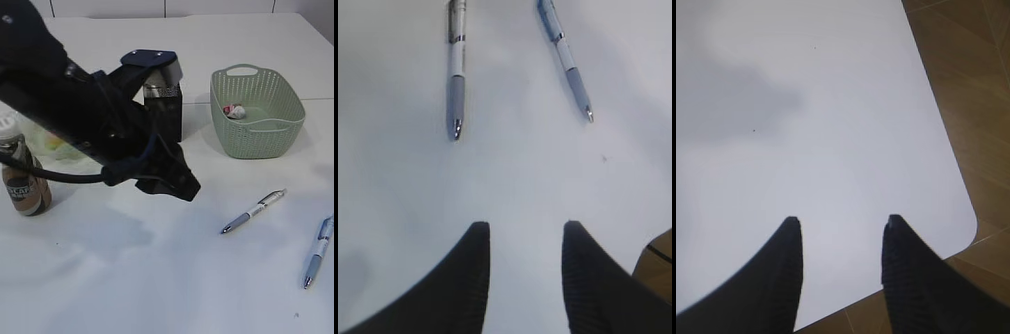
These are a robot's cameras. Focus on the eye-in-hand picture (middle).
> is the point at (575, 241) behind the pens at pixel (457, 98) depth-wise
Write 1 for yes and 0 for no.
0
> Give me the depth of the point at (419, 263).
26.3 cm
> Find the distance between the pens at pixel (457, 98) and the point at (575, 241).
21.5 cm
> Please report the distance between the lens and the point at (565, 65).
33.2 cm
> What's the z-distance of the point at (647, 166) from the camera?
33.7 cm
> i need the depth for the point at (375, 135)
27.5 cm
> I need to know which of the point at (532, 164) and the point at (646, 268) is farther from the camera.
The point at (646, 268)
> How far is the point at (565, 65) to the point at (532, 164)?
10.7 cm
